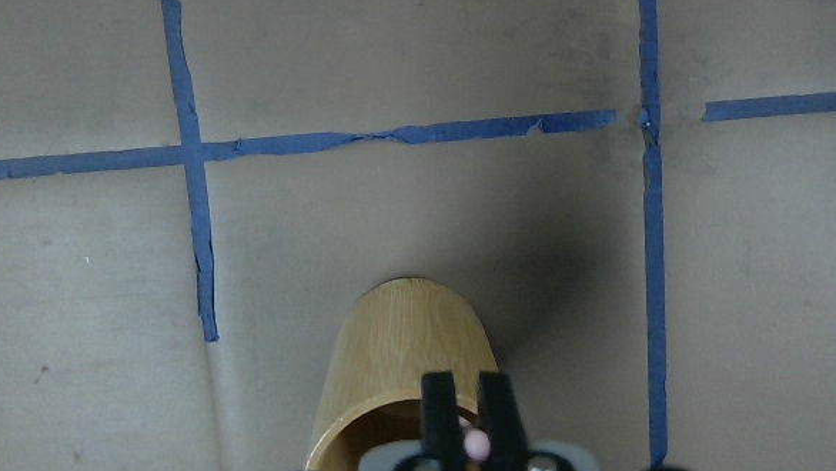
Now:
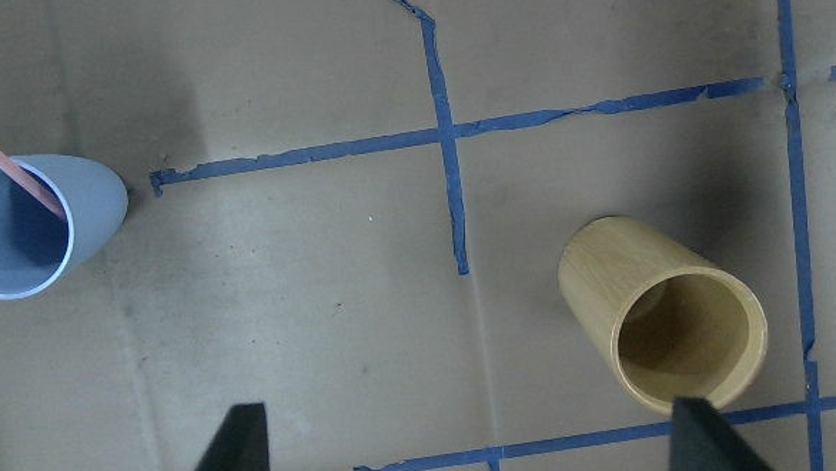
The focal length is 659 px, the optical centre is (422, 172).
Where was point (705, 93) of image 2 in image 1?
[538, 126]
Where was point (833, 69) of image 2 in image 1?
[709, 106]
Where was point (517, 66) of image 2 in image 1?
[290, 71]
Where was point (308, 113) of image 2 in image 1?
[6, 113]
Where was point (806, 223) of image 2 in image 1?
[663, 304]
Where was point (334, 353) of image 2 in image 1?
[36, 432]
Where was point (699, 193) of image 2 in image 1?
[526, 256]
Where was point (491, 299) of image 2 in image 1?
[247, 375]
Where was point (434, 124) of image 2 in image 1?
[176, 141]
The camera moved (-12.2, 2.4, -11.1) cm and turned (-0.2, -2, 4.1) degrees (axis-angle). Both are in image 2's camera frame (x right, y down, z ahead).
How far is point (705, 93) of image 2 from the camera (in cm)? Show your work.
Match in image 1: (538, 126)
Lens distortion: small
With the camera's turn undone = (538, 126) rotated by (0.2, 2, -4.1) degrees = (558, 114)
Shift in x = 558 − 705 = -147 px
Pixels from centre = 558 − 422 = 136 px
Depth = (focal length × move right − pixels from centre × move ahead) / shift = (659 × (-12.2) − 136 × (-11.1)) / (-147) = (-8039.8 − (-1509.6)) / (-147) = -6530.2 / (-147) = 44.4 cm
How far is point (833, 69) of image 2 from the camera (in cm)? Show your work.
Match in image 1: (709, 106)
Lens distortion: small
With the camera's turn undone = (709, 106) rotated by (0.2, 2, -4.1) degrees = (731, 81)
Shift in x = 731 − 833 = -102 px
Pixels from centre = 731 − 422 = 309 px
Depth = (focal length × move right − pixels from centre × move ahead) / shift = (659 × (-12.2) − 309 × (-11.1)) / (-102) = (-8039.8 − (-3429.9)) / (-102) = -4609.9 / (-102) = 45.2 cm
